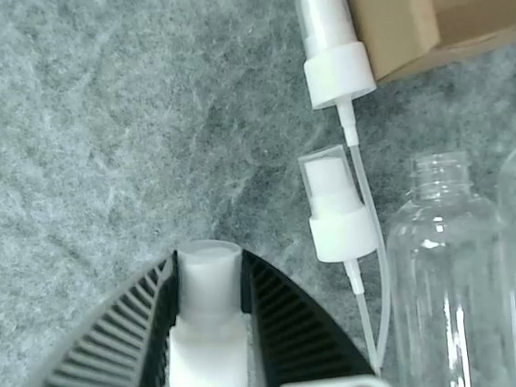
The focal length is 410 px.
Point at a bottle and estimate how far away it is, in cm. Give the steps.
Position in the image: (455, 341)
Opposite edges: (393, 301), (503, 292)
Apparent size = √((503 − 393)² + (301 − 292)²) = 110 px
Actual size ≈ 4.2 cm
Depth = focal length × actual size ÷ apparent size = 410 × 4.2 ÷ 110 = 15.7 cm
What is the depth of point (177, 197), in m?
0.160
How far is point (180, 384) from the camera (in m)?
0.131
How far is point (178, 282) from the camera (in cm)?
12.8
